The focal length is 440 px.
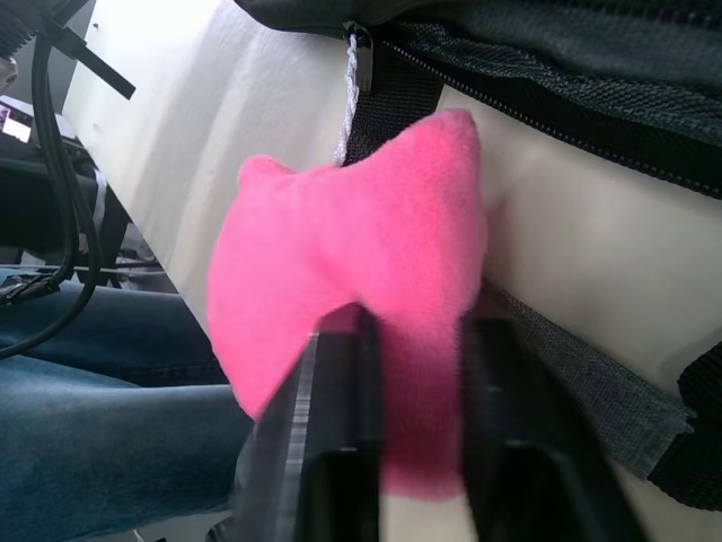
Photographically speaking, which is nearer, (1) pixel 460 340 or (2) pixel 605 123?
(1) pixel 460 340

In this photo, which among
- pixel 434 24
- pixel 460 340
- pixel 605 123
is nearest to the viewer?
pixel 460 340

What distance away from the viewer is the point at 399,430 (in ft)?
0.27

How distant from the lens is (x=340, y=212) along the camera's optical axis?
0.09m

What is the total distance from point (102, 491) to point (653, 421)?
1.627 feet

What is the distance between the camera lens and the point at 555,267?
105 mm

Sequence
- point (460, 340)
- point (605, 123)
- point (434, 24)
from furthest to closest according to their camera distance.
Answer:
point (434, 24)
point (605, 123)
point (460, 340)

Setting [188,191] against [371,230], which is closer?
[371,230]

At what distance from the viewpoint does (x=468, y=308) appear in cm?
8.1

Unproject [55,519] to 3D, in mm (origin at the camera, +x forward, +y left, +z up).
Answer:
(404, 281, -227)

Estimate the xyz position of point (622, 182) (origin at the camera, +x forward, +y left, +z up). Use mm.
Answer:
(98, -58, 20)

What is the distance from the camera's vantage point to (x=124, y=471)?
44.1 cm

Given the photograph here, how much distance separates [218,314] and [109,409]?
41.0cm

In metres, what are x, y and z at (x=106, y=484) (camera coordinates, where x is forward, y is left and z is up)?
(0.430, 0.250, -0.208)

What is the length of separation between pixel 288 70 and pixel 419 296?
0.18 meters

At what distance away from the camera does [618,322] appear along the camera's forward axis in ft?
0.31

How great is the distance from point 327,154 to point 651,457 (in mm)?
147

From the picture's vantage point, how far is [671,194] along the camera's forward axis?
9.1 centimetres

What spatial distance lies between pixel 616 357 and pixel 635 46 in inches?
2.44

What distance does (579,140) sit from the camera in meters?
0.10

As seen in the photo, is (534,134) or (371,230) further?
(534,134)

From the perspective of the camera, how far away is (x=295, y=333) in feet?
0.35
